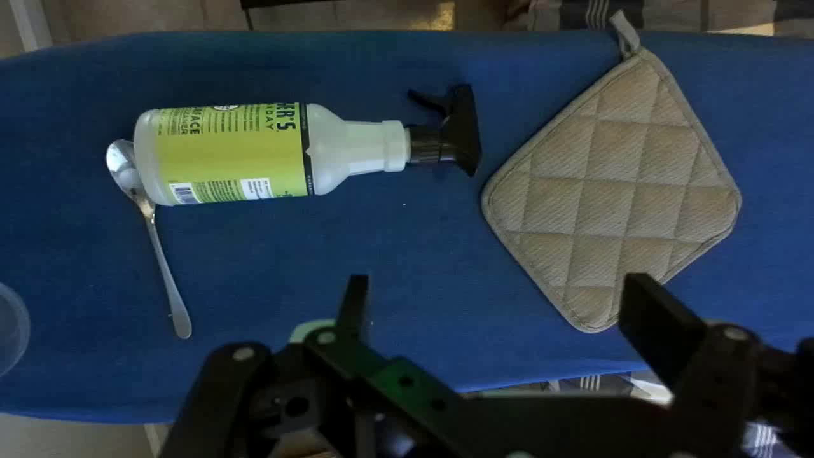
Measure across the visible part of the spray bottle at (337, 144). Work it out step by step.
Physical span ≈ 24.9 cm
Endpoints: (135, 160), (478, 133)
Span in pixels = √((478 - 135)² + (160 - 133)²) = 344 px
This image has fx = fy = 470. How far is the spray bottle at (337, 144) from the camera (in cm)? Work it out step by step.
Distance = focal length × physical span / span in pixels = 470 × 24.9 / 344 = 34.0 cm
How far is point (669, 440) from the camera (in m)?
0.073
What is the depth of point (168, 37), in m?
0.353
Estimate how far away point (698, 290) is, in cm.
47.8
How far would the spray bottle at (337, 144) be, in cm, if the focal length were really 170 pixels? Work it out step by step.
Distance = focal length × physical span / span in pixels = 170 × 24.9 / 344 = 12.3 cm
